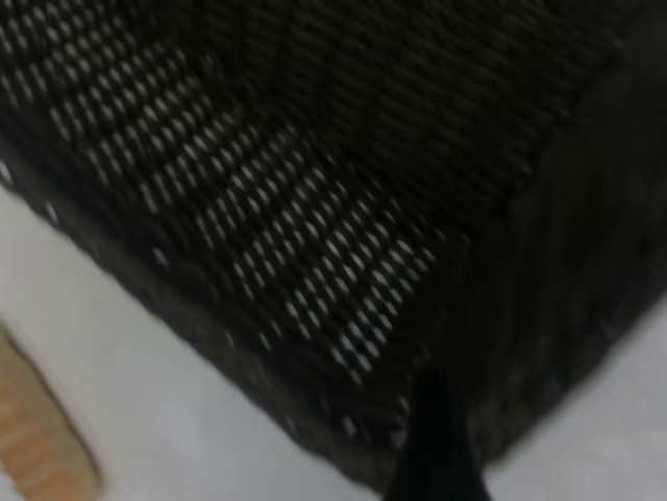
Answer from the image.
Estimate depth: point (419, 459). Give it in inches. 3.6
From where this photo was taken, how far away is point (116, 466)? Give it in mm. 438
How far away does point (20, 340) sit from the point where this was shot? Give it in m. 0.448
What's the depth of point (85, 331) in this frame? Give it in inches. 15.9
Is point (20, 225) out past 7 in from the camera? yes
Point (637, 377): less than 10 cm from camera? no
